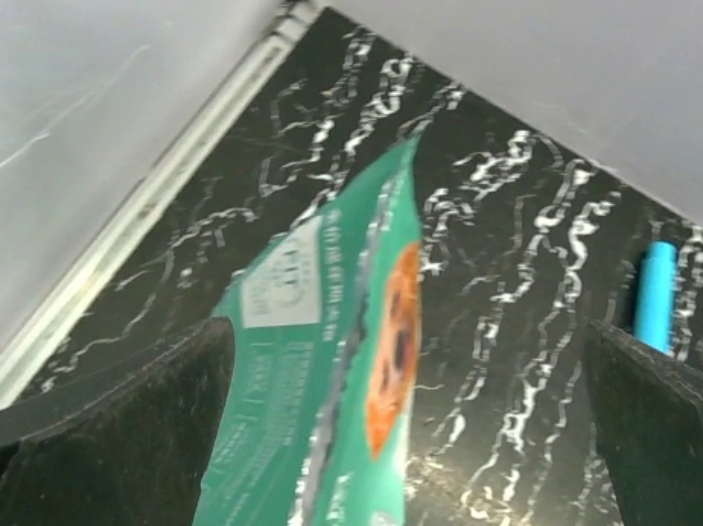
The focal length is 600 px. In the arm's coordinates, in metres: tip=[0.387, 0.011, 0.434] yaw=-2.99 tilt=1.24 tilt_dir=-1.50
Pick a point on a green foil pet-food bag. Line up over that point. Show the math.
Green foil pet-food bag: pixel (299, 513)
Spot straight below the gripper: (360, 385)
Error right in the picture ~ -0.021 m
Error up in the picture ~ -0.043 m
Picture right, in the arm's axes = (cos(yaw), sin(yaw)) = (cos(-2.99), sin(-2.99)) = (-0.989, -0.151)
Picture up, in the arm's axes = (-sin(yaw), cos(yaw)) = (0.151, -0.989)
Move = error right * picture right + error up * picture up = -0.021 * (-0.989, -0.151) + (-0.043) * (0.151, -0.989) = (0.014, 0.046) m
New position = tip + move = (0.387, 0.011) + (0.014, 0.046) = (0.401, 0.057) m
Length of the move = sqrt(0.014**2 + 0.046**2) = 0.048 m
Lined up before the move (within 0.02 m)? 0.048 >= 0.02, so no
